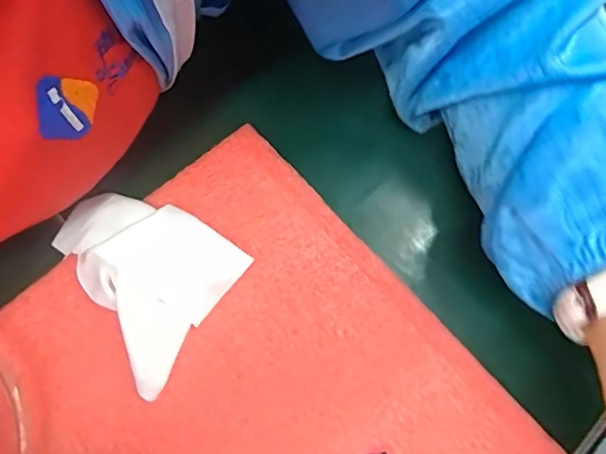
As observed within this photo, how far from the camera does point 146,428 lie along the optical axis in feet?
0.821

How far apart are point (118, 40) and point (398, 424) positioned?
7.98 inches

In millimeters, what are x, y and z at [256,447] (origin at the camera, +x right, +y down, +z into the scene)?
(-21, 99, 252)

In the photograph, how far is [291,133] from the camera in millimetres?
330

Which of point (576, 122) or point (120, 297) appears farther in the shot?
point (120, 297)

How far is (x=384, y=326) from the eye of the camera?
0.274 meters

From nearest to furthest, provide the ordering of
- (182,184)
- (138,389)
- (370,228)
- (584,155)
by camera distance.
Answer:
(584,155) < (138,389) < (182,184) < (370,228)

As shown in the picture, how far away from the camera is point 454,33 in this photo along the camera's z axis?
24.8 cm

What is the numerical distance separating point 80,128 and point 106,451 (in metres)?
0.144

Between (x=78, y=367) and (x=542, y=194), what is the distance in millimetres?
216

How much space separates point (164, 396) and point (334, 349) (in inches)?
3.24

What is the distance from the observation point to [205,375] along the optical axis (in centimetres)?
26.0

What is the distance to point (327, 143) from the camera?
328 millimetres

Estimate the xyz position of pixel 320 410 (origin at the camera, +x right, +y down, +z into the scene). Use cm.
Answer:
(0.7, 8.4, 25.9)

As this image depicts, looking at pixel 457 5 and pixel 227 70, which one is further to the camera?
pixel 227 70

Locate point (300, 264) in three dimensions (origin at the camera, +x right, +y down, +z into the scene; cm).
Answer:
(-0.2, 1.9, 28.1)

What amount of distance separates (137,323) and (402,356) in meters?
0.125

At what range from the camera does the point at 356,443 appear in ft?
0.840

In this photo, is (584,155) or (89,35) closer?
(89,35)

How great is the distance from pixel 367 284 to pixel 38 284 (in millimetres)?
161

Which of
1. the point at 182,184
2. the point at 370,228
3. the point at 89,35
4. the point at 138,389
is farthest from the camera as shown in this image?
the point at 370,228

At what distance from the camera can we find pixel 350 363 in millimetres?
267

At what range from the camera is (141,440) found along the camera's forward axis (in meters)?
0.248
